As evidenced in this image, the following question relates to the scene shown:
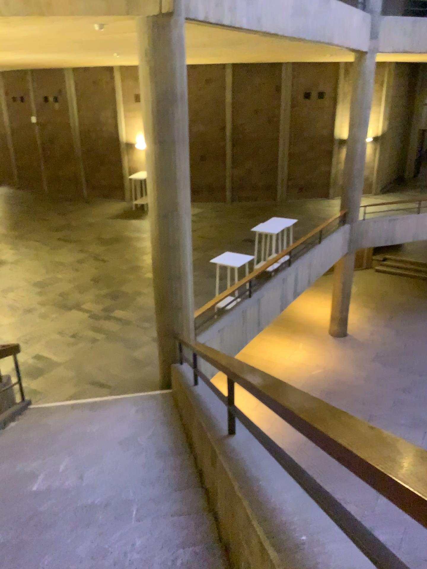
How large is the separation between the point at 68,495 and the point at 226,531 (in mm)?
1448

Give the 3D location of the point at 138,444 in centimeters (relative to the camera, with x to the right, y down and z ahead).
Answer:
(-62, 138, 395)

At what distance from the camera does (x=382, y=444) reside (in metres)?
0.88

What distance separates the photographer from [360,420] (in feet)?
3.47

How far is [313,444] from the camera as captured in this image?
1.20 meters

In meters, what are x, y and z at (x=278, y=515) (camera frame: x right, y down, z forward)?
(0.21, 0.77, 1.55)

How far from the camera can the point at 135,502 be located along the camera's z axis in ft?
9.38

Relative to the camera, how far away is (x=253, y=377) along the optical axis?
1.72 meters

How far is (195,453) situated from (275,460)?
5.32ft

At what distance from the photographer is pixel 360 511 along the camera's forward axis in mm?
1036

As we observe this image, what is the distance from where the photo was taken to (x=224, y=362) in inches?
79.8

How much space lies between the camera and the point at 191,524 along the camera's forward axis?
238 centimetres

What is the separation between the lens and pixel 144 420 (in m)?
4.72

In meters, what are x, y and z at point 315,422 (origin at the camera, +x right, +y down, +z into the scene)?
(0.24, 0.33, 1.10)

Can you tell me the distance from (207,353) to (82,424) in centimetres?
271
